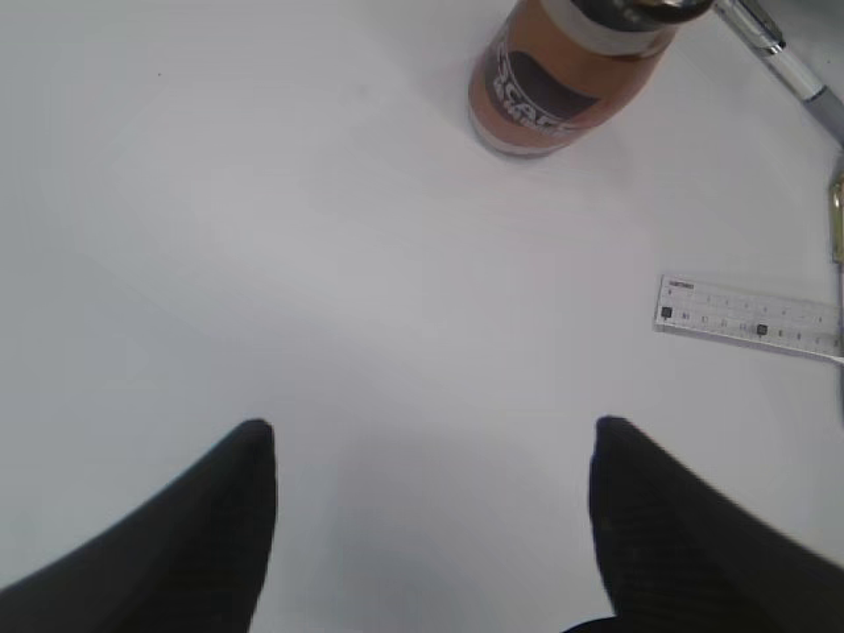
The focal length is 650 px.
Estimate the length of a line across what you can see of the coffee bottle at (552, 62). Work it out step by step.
True size ≈ 5.5 cm
Edge pixels: (501, 28), (621, 108)
Apparent size = √((621 − 501)² + (108 − 28)²) = 144 px
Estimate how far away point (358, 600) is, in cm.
29.9
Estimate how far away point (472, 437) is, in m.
0.310
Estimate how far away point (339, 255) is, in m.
0.301
